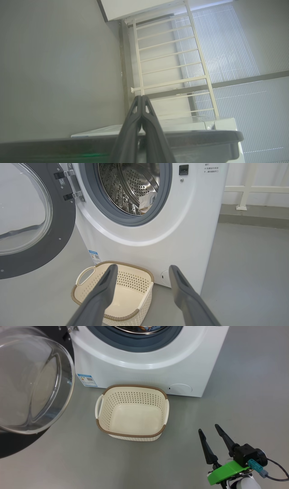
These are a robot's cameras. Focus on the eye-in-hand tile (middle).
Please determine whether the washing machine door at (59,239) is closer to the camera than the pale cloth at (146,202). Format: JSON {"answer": true}
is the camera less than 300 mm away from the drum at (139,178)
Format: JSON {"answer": false}
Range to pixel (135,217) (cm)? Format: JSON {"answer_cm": 48.2}
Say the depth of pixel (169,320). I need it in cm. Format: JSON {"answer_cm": 43.1}
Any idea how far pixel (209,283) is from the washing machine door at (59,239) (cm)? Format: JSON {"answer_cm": 60.4}
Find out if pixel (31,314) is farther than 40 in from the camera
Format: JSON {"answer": false}
